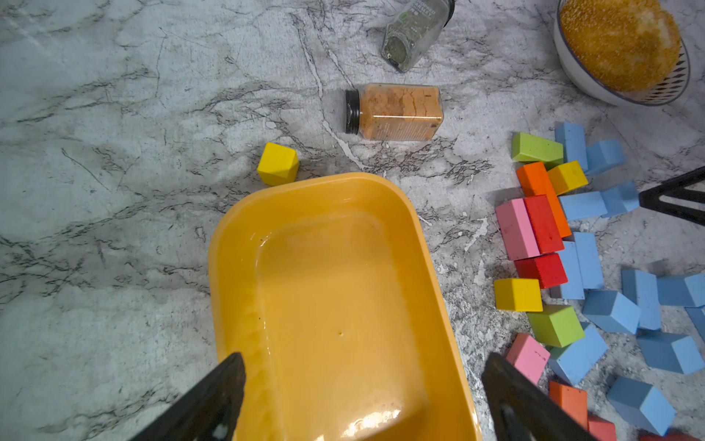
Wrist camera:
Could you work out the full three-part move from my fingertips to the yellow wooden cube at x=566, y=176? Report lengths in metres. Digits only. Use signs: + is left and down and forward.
[-0.235, -0.008, 0.210]
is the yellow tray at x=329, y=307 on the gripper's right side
no
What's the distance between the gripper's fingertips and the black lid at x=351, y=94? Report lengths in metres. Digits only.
0.235
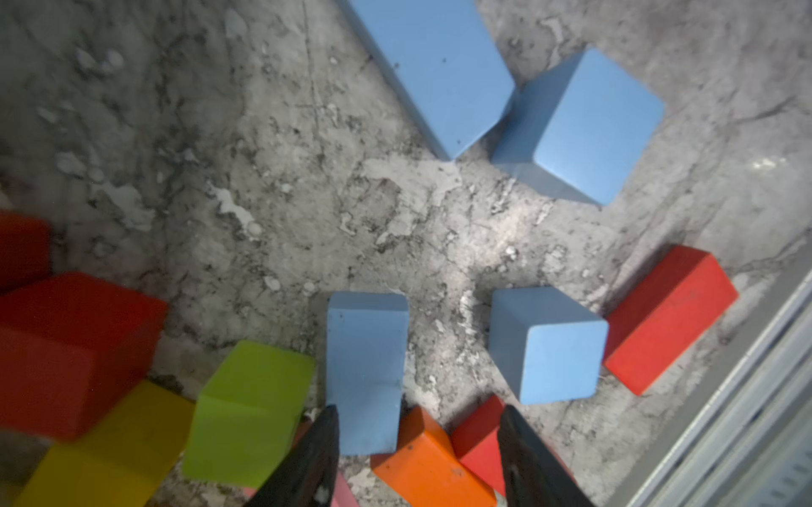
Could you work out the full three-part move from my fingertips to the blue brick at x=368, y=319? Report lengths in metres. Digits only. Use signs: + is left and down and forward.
[0.016, -0.028, 0.014]
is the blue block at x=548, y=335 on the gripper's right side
yes
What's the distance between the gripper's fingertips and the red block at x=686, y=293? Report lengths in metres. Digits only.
0.117
